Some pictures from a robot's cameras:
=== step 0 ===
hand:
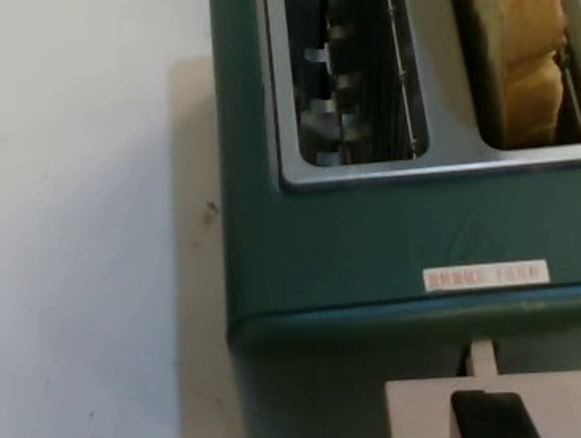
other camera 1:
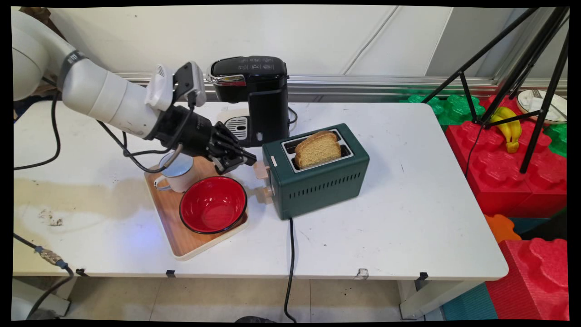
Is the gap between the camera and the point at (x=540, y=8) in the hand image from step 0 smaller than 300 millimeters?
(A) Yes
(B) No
(A) Yes
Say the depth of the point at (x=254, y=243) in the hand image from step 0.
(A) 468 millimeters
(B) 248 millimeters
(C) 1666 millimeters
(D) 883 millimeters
(B) 248 millimeters
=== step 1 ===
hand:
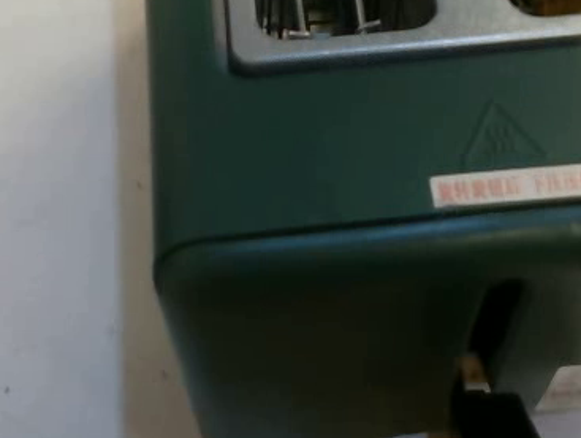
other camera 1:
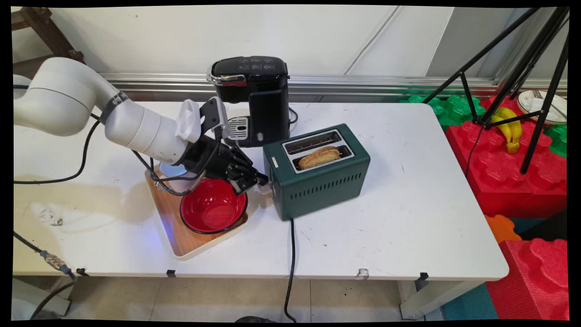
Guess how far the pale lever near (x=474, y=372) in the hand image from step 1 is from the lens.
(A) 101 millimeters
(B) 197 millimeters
(B) 197 millimeters
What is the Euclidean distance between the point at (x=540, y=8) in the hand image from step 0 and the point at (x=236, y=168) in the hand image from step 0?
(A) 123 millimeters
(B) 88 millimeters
(B) 88 millimeters
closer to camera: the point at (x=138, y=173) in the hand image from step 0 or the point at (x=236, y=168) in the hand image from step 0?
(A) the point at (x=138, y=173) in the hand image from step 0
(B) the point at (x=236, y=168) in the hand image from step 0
(B) the point at (x=236, y=168) in the hand image from step 0
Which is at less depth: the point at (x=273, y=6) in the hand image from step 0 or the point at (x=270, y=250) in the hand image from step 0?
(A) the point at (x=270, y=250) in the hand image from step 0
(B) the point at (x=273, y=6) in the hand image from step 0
(A) the point at (x=270, y=250) in the hand image from step 0
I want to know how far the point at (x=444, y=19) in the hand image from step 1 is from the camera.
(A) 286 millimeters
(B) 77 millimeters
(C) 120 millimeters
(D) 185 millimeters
(D) 185 millimeters
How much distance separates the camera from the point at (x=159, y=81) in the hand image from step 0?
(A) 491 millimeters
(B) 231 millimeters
(A) 491 millimeters
